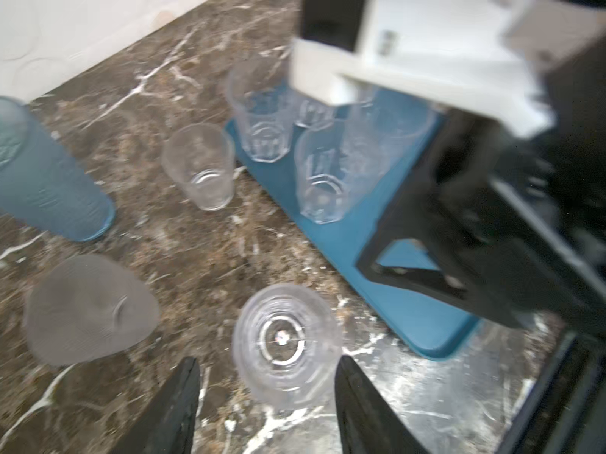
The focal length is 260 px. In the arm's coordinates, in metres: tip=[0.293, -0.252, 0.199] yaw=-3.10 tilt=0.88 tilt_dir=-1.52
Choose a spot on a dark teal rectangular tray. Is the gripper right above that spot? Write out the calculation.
Dark teal rectangular tray: pixel (398, 299)
Where the gripper would land: (268, 352)
Offset right in the picture: about 0.146 m
Offset up in the picture: about 0.051 m
Picture right, in the arm's axes = (cos(yaw), sin(yaw)) = (cos(-3.10), sin(-3.10)) = (-0.999, -0.042)
Picture up, in the arm's axes = (-sin(yaw), cos(yaw)) = (0.042, -0.999)
Move = offset right * picture right + offset up * picture up = 0.146 * (-0.999, -0.042) + 0.051 * (0.042, -0.999) = (-0.144, -0.057) m
Goal = tip + move = (0.293, -0.252) + (-0.144, -0.057) = (0.149, -0.309) m
Length of the move = sqrt((-0.144)^2 + (-0.057)^2) = 0.155 m
Lined up (within 0.02 m)? 0.155 >= 0.02, so no
